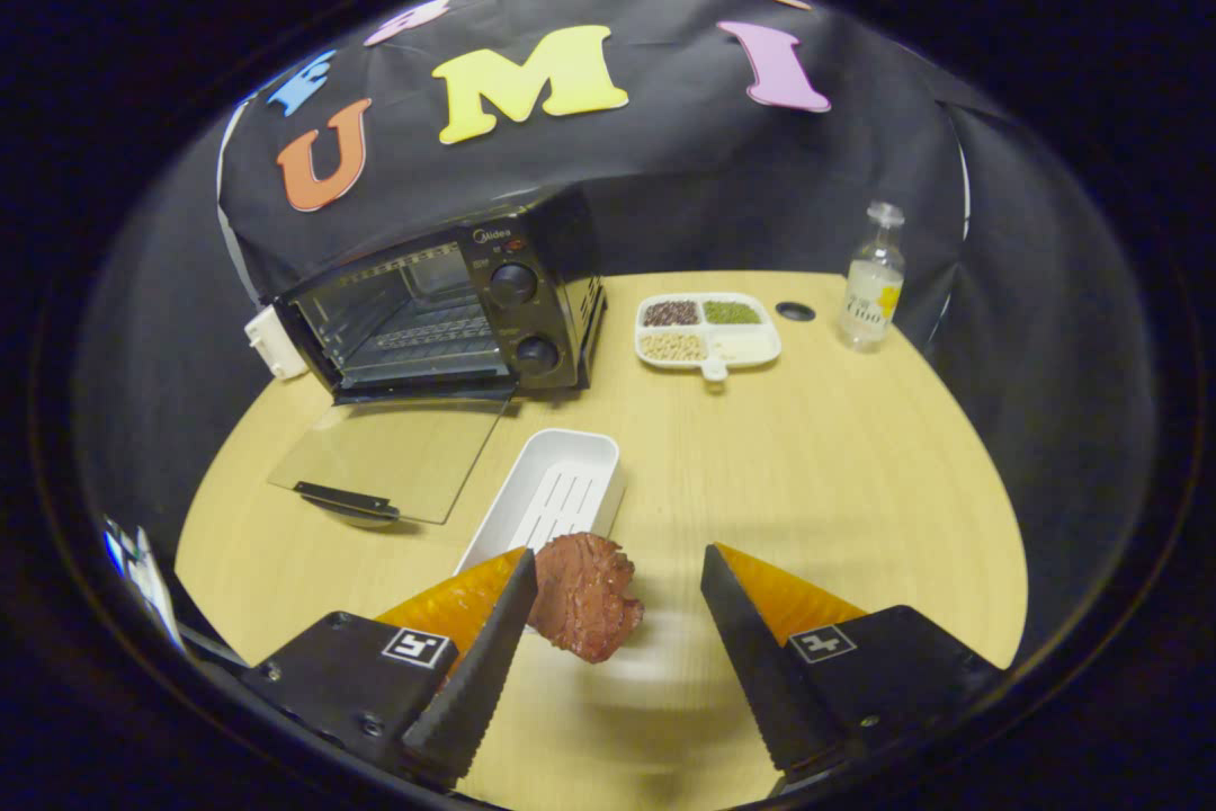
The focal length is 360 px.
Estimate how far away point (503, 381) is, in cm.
34.1
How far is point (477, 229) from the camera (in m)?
0.218
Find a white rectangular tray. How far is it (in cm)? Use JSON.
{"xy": [557, 499], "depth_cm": 26.0}
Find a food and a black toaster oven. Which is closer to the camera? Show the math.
Food: at (668, 347), depth ≈ 37.8 cm
Black toaster oven: at (453, 313), depth ≈ 46.1 cm
Depths: 37.8 < 46.1
Answer: food
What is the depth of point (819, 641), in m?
0.060
